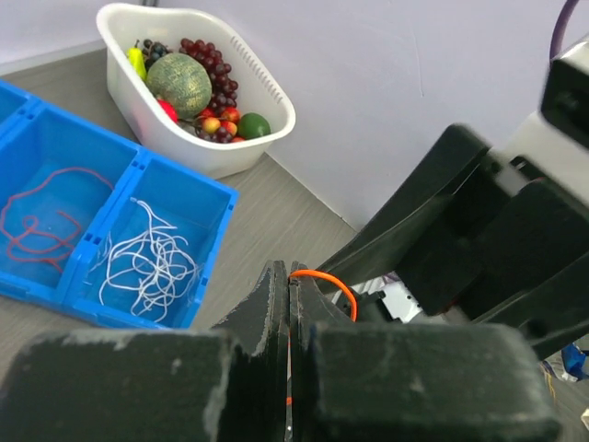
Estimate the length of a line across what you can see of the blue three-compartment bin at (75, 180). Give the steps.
Physical size ≈ 25.2 cm
Opposite edges: (60, 310), (120, 136)
Size in the image = √((120 - 60)² + (310 - 136)²) = 184 px
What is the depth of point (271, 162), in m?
0.83
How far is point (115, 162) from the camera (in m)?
0.55
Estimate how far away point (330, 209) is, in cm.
84.5
